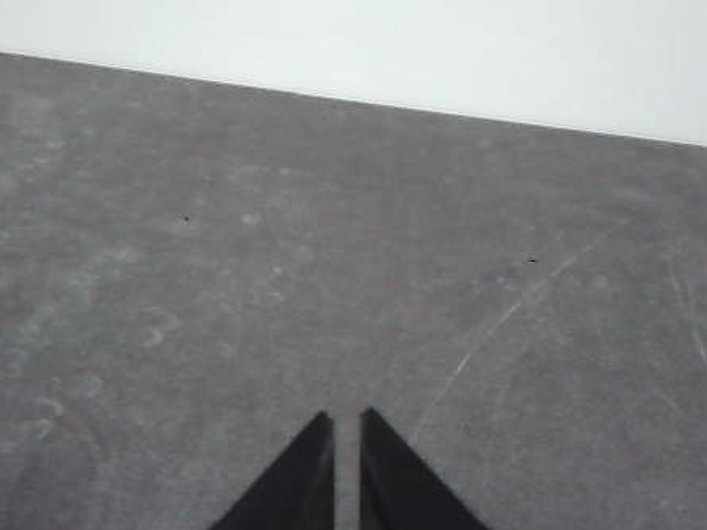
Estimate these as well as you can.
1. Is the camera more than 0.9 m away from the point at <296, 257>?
no
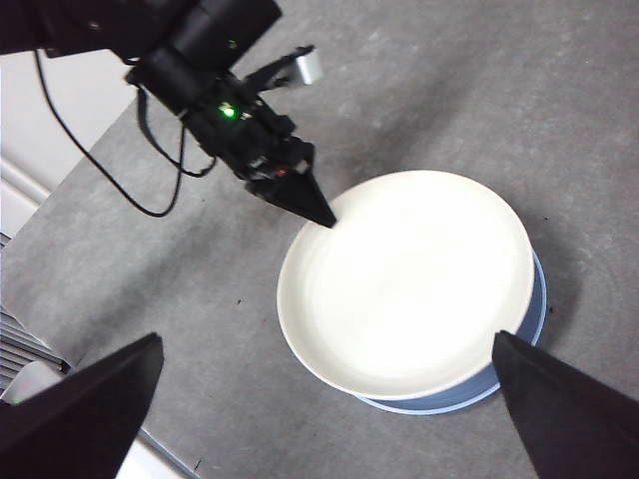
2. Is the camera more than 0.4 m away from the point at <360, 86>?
yes
